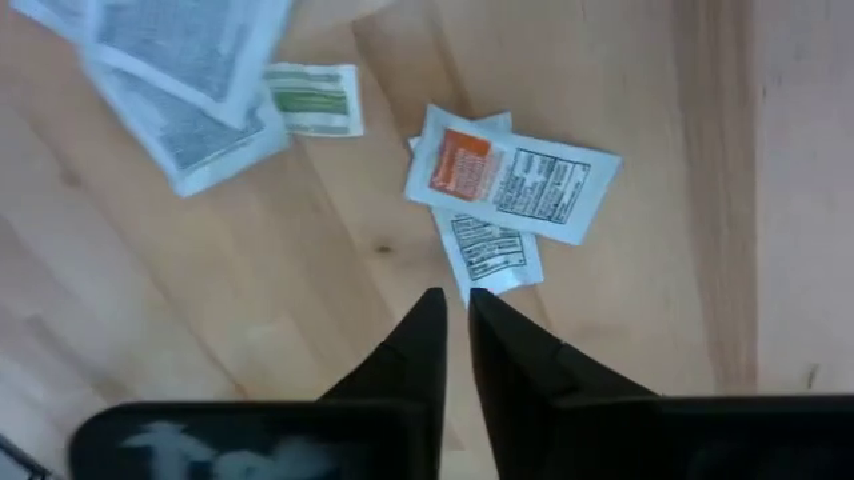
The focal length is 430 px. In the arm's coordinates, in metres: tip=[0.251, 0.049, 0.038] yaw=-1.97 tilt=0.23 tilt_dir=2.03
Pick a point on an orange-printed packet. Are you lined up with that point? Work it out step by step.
Orange-printed packet: pixel (517, 180)
Spot straight below the gripper: (475, 226)
Gap right in the picture: about 0.012 m
Gap up in the picture: about 0.018 m
Picture right, in the arm's axes = (cos(yaw), sin(yaw)) = (cos(-1.97), sin(-1.97)) = (-0.389, -0.921)
Picture up, in the arm's axes = (-sin(yaw), cos(yaw)) = (0.921, -0.389)
Move = gap right * picture right + gap up * picture up = 0.012 * (-0.389, -0.921) + 0.018 * (0.921, -0.389) = (0.012, -0.018) m
New position = tip + move = (0.251, 0.049) + (0.012, -0.018) = (0.263, 0.031) m
Length of the move = sqrt(0.012^2 + (-0.018)^2) = 0.022 m
Lined up (within 0.02 m)? 0.022 >= 0.02, so no
